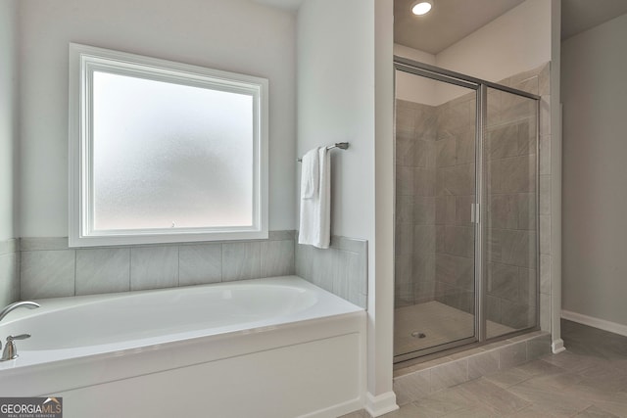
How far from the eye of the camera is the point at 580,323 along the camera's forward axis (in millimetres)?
3000

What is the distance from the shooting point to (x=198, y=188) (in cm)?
246

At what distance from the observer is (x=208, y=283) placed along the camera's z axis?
7.88 ft

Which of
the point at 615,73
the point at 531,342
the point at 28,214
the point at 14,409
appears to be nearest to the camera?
the point at 14,409

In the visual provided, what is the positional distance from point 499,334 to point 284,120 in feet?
7.77

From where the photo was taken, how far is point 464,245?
2.46m

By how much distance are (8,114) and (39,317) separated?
3.81 feet

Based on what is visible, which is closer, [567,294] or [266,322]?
[266,322]

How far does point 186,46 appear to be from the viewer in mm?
2328

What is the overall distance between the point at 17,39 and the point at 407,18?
2807mm

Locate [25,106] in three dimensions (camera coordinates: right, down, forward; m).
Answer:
(-1.75, -0.63, 1.92)

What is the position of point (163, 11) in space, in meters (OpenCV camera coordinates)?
(-1.08, -1.42, 2.25)

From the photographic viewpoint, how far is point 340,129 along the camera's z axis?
2037mm

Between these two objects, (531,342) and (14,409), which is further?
(531,342)

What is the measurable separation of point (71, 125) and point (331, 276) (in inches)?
76.6

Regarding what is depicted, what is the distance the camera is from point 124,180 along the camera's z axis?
7.33 feet

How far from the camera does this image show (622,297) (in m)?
2.74

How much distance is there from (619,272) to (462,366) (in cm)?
196

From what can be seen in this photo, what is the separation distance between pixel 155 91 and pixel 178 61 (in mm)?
283

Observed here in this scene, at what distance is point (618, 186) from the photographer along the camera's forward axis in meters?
2.75

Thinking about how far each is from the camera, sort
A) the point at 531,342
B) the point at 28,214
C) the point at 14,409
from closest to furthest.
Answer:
the point at 14,409 → the point at 28,214 → the point at 531,342

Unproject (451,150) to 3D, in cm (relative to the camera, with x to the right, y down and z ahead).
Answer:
(111, -47, 253)

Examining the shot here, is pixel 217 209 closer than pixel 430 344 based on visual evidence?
No
